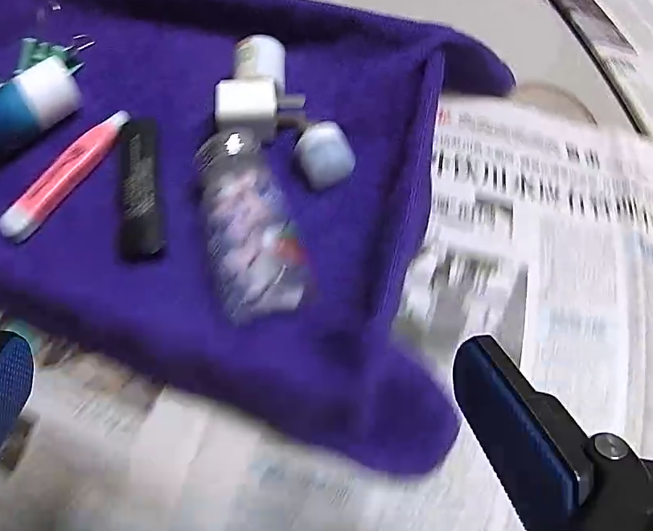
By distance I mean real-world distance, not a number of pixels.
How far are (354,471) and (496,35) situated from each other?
0.302m

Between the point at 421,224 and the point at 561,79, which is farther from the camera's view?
the point at 561,79

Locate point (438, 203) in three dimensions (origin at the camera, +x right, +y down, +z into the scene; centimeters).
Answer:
(5.8, -3.0, 24.8)

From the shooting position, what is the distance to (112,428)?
183 mm

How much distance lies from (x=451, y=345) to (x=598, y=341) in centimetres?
8.1

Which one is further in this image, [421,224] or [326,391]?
[421,224]

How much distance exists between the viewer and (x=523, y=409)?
87 mm

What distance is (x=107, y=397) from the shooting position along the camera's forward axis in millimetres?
188

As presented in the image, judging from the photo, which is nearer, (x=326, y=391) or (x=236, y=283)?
(x=326, y=391)

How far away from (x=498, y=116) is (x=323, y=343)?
0.187m

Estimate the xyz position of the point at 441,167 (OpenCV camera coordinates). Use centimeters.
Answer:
(6.3, -5.1, 25.8)

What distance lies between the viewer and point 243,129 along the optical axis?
23.2 cm

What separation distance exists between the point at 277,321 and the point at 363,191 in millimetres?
79

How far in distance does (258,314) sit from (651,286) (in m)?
0.214

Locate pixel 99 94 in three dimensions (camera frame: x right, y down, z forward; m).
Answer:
(-0.132, -0.099, 0.257)

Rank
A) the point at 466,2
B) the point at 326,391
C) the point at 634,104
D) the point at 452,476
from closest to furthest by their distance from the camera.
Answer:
the point at 326,391 < the point at 452,476 < the point at 634,104 < the point at 466,2

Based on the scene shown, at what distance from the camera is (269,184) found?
8.20 inches

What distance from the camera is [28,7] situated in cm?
27.8

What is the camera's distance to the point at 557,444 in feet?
0.251

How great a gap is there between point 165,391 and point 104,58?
0.214 metres

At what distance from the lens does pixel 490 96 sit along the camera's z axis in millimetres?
288

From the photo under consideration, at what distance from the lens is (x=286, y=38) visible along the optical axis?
274 mm

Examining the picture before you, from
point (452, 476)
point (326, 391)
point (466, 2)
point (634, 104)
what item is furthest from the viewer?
point (466, 2)
